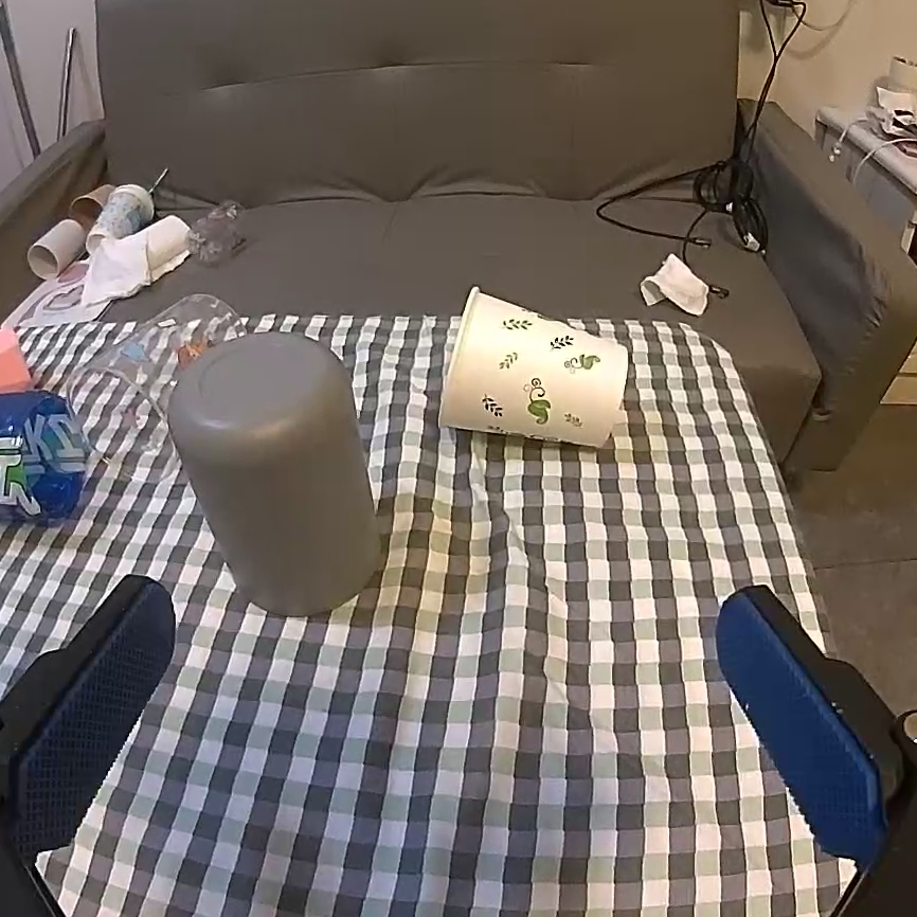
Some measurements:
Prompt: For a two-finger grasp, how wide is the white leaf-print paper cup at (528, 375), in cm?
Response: 5.6

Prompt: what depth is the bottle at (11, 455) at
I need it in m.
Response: 0.262

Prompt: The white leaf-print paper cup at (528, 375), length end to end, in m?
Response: 0.083

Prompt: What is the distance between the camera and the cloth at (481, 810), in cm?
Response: 19.5

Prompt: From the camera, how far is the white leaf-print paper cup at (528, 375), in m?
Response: 0.298

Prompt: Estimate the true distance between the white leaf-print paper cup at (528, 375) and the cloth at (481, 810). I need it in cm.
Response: 18.7

